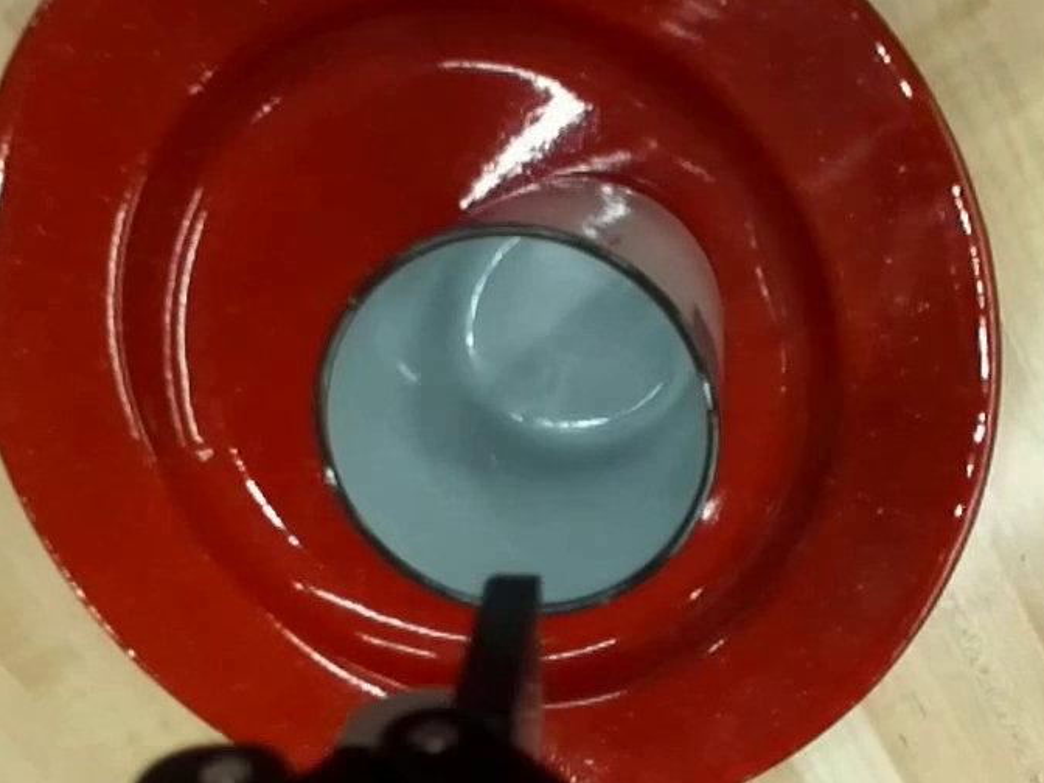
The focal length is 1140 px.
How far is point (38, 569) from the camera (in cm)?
35.0
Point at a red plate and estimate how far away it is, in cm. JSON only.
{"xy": [70, 250], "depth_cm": 28.6}
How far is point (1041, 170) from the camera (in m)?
0.268
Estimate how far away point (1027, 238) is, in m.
0.275
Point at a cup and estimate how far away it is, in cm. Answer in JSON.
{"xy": [519, 437], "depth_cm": 29.3}
